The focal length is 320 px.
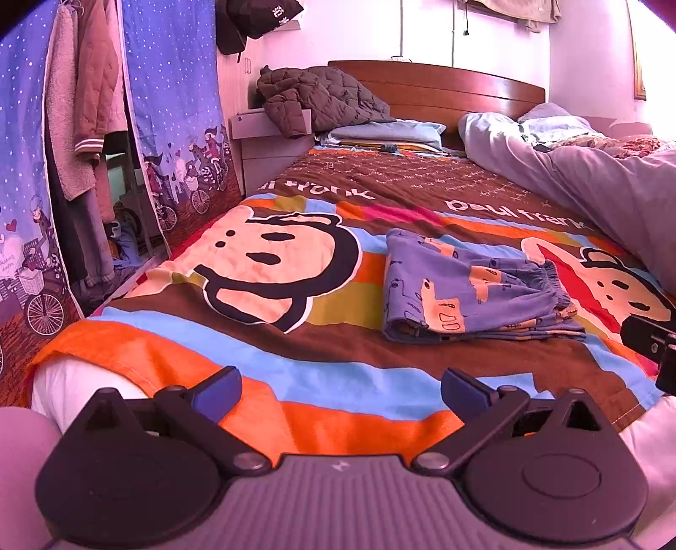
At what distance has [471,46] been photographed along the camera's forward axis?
1.501 metres

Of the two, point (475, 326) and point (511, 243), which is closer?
point (475, 326)

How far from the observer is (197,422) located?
0.233 ft

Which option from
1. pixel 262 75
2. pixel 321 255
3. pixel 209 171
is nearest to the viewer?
pixel 321 255

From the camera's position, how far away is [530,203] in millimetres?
751

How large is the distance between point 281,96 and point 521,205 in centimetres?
126.3

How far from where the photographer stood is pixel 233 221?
47.8cm

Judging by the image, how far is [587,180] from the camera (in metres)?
0.598

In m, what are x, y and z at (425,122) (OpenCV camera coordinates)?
(0.508, -1.022, 1.653)

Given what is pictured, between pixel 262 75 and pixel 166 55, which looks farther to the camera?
pixel 262 75

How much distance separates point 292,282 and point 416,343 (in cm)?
15.5

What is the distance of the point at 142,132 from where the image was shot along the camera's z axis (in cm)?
70.4

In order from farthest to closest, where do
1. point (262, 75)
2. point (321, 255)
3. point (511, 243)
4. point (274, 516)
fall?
1. point (262, 75)
2. point (511, 243)
3. point (321, 255)
4. point (274, 516)

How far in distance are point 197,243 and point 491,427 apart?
424mm

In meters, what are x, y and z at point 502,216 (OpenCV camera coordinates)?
(0.364, -0.172, 0.631)

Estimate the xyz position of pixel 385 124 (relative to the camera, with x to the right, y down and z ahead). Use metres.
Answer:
(0.242, -0.931, 1.554)

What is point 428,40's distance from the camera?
1.530 metres

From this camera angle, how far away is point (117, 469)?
46 millimetres

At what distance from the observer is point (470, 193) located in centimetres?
78.7

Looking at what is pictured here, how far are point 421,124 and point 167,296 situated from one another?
1763mm

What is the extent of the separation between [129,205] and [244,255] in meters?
1.065

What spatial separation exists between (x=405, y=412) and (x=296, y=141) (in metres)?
1.568

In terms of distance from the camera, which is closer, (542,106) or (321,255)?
(321,255)
